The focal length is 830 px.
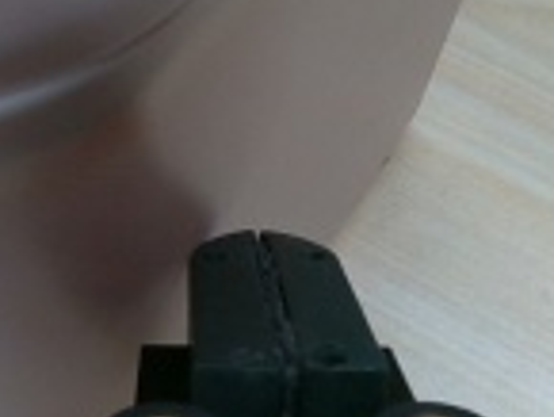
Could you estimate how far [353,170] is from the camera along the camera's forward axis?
0.184 metres

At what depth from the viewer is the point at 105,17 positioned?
0.202ft

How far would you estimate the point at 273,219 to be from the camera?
0.468 ft

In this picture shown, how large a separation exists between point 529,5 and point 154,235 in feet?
0.662

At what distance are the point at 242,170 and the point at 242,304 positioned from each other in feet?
0.062

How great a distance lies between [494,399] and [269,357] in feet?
0.378

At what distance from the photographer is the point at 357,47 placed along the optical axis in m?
0.129

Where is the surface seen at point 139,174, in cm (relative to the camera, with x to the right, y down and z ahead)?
(-1.3, -0.3, 7.7)

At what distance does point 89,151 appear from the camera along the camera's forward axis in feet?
0.227

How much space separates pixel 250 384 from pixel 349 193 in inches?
4.65

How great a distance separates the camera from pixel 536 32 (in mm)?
252

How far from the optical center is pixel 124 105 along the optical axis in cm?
6.9

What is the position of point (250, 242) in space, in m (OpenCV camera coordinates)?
(-0.004, 0.005, 0.113)

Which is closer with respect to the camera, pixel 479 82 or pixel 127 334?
pixel 127 334

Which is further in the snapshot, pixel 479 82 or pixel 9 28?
pixel 479 82

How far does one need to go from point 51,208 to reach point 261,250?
0.043m

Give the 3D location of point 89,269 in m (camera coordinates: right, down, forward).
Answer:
(-0.019, 0.006, 0.081)

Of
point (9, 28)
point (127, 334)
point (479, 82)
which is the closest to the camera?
point (9, 28)

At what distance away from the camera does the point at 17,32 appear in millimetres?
58

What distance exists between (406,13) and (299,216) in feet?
0.138

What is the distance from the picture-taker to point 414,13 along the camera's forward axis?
0.162 metres

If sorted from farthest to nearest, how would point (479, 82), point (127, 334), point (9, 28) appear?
1. point (479, 82)
2. point (127, 334)
3. point (9, 28)
